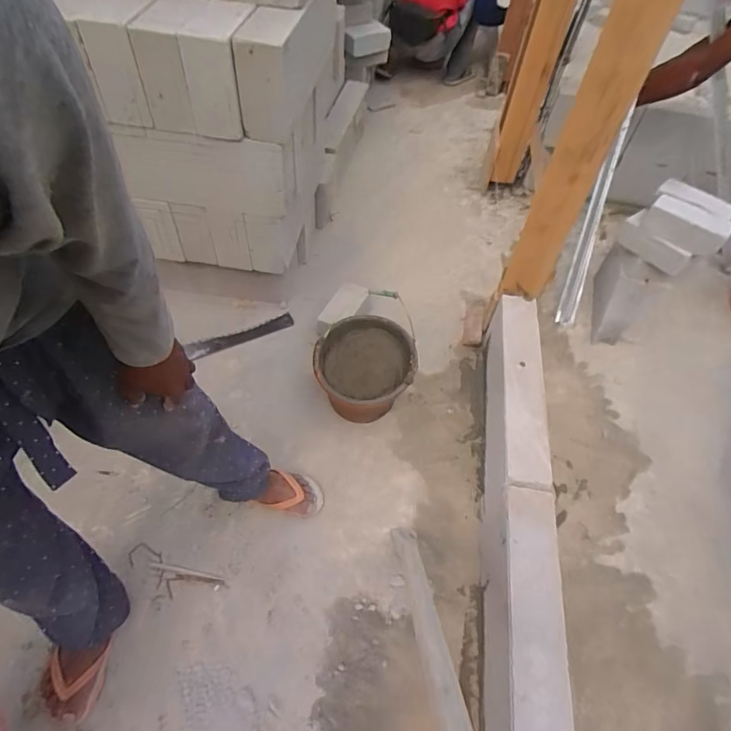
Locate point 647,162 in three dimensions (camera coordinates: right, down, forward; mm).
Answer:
(1164, -837, 1946)

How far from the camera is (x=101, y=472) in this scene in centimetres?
121.5

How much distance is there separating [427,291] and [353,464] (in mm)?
752

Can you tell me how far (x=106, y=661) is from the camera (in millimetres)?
934

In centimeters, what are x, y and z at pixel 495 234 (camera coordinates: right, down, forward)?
(52.9, -53.3, 191.5)

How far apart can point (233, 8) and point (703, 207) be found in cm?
131.3

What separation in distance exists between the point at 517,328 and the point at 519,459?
1.318 ft

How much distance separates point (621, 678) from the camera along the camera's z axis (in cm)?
101.0

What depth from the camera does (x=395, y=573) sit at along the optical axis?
109.8cm

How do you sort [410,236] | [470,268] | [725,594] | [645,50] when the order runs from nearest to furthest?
[645,50] < [725,594] < [470,268] < [410,236]

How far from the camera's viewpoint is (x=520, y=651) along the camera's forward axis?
826 mm

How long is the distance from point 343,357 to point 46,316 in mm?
839

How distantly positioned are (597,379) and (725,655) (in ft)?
2.459

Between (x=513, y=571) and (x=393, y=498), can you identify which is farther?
(x=393, y=498)

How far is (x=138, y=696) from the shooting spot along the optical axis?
36.92 inches

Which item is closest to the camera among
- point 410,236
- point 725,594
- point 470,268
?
point 725,594

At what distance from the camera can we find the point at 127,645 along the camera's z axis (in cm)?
98.9

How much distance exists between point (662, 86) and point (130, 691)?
2.231m

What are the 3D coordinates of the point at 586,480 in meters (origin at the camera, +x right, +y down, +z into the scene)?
(0.599, 0.313, 1.276)

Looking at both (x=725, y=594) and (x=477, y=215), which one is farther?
(x=477, y=215)

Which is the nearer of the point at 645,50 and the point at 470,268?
the point at 645,50

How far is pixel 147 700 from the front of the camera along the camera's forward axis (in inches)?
36.85

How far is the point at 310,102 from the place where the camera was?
1278mm
